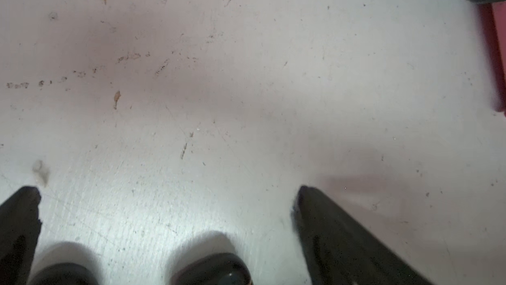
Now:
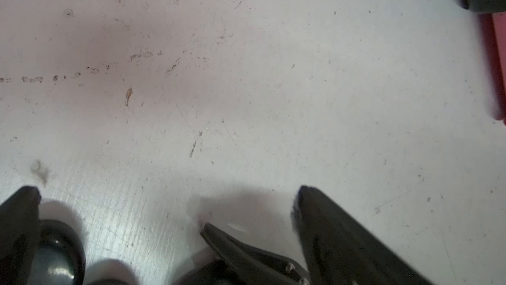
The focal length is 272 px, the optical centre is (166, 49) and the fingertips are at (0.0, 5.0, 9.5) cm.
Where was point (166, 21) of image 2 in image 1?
[153, 22]
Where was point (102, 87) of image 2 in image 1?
[90, 91]
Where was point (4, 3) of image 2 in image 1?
out of view
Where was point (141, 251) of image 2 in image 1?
[132, 255]
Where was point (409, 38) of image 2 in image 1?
[406, 31]
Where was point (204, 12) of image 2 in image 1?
[193, 11]
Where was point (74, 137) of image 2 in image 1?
[62, 142]
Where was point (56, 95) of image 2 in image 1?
[42, 100]
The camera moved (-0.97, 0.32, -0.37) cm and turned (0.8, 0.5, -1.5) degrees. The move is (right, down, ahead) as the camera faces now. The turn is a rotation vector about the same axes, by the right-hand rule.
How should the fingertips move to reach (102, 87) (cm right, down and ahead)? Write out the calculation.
In image 1: (90, 91)
Lens distortion: small
With the camera's turn undone = (90, 91) rotated by (-0.8, -0.5, 1.5) degrees = (86, 93)
Disparity in x = 86 − 102 = -16 px
Pixels from centre = 86 − 166 = -80 px
Depth = (focal length × move right − pixels from centre × move ahead) / disparity = (272 × (-0.97) − (-80) × (-0.37)) / (-16) = (-263.84 − 29.6) / (-16) = -293.44 / (-16) = 18.3 cm
Right of the camera ≈ -4.3 cm
Down from the camera ≈ 2.4 cm
Offset = (right, down, depth) − fingertips = (-4.3, 2.4, 18.3) − (0.0, 5.0, 9.5) = (-4.3, -2.6, 8.8) cm
Would the fingertips close on that exact spot? no
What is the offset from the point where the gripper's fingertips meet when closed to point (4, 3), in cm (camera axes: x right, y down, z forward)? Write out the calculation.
In image 1: out of view, so can't triangulate
Depth ≈ 17.0 cm
Right of the camera ≈ -10.2 cm
Down from the camera ≈ -2.7 cm
Offset = (right, down, depth) − fingertips = (-10.2, -2.7, 17.0) − (0.0, 5.0, 9.5) = (-10.2, -7.7, 7.5) cm
Would the fingertips close on that exact spot? no
